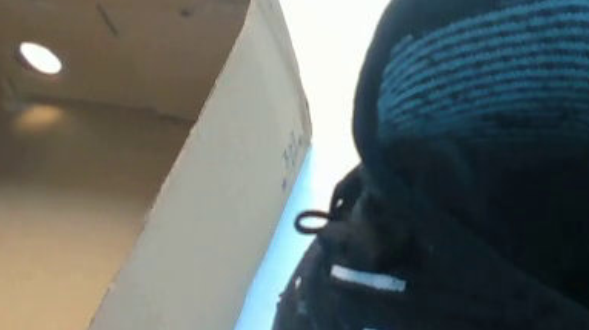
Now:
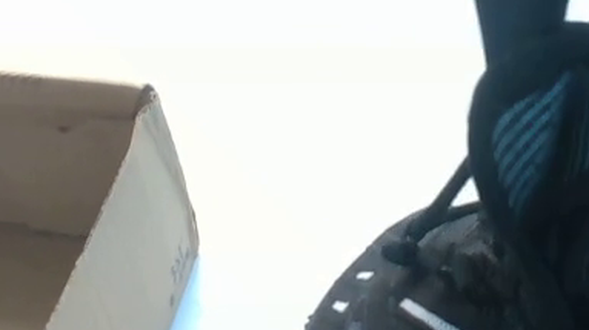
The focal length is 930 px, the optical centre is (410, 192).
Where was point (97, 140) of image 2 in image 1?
[216, 24]
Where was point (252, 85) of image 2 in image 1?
out of view
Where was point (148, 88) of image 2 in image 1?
out of view
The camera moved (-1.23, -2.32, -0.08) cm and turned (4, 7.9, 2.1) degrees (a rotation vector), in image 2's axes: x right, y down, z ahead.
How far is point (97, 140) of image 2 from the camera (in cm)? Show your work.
Same point in image 1: (216, 24)
Lens distortion: small
Without the rotation = (216, 24) rotated by (-4, -7.9, -2.1) degrees = (75, 95)
Parallax in y = 95 - 140 = -45 px
Pixels from centre = 95 - 192 = -97 px
Depth = (focal length * move down - pixels from centre * move ahead) / parallax = (930 * (-2.32) - (-97) * (-0.08)) / (-45) = (-2157.6 - 7.76) / (-45) = -2165.36 / (-45) = 48.1 cm
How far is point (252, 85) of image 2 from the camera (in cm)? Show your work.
Same point in image 1: out of view, so can't triangulate
Depth by eye: about 63.4 cm
